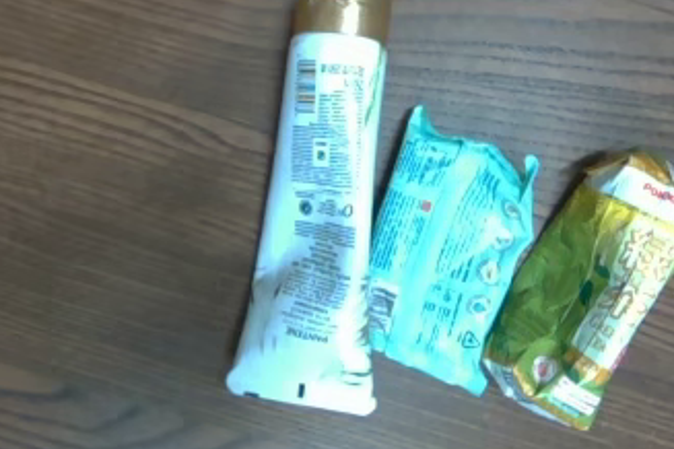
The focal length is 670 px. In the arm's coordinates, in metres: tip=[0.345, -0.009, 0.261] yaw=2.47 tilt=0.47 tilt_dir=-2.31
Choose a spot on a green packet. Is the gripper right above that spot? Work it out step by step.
Green packet: at (454, 223)
Spot straight below the gripper: (300, 250)
Offset right in the picture ~ 0.078 m
Offset up in the picture ~ 0.014 m
Picture right, in the arm's axes = (cos(yaw), sin(yaw)) = (cos(2.47), sin(2.47)) = (-0.783, 0.622)
Picture up, in the arm's axes = (-sin(yaw), cos(yaw)) = (-0.622, -0.783)
Move = offset right * picture right + offset up * picture up = 0.078 * (-0.783, 0.622) + 0.014 * (-0.622, -0.783) = (-0.070, 0.038) m
New position = tip + move = (0.345, -0.009) + (-0.070, 0.038) = (0.275, 0.029) m
Distance to move = sqrt((-0.070)**2 + 0.038**2) = 0.080 m
Lined up (within 0.02 m)? 0.080 >= 0.02, so no
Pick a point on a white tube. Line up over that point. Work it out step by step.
White tube: at (304, 347)
Spot straight below the gripper: (300, 250)
Offset right in the picture ~ 0.002 m
Offset up in the picture ~ -0.047 m
Picture right, in the arm's axes = (cos(yaw), sin(yaw)) = (cos(2.47), sin(2.47)) = (-0.783, 0.622)
Picture up, in the arm's axes = (-sin(yaw), cos(yaw)) = (-0.622, -0.783)
Move = offset right * picture right + offset up * picture up = 0.002 * (-0.783, 0.622) + (-0.047) * (-0.622, -0.783) = (0.028, 0.038) m
New position = tip + move = (0.345, -0.009) + (0.028, 0.038) = (0.373, 0.029) m
Distance to move = sqrt(0.028**2 + 0.038**2) = 0.047 m
Lined up before moving (within 0.02 m)? 0.047 >= 0.02, so no
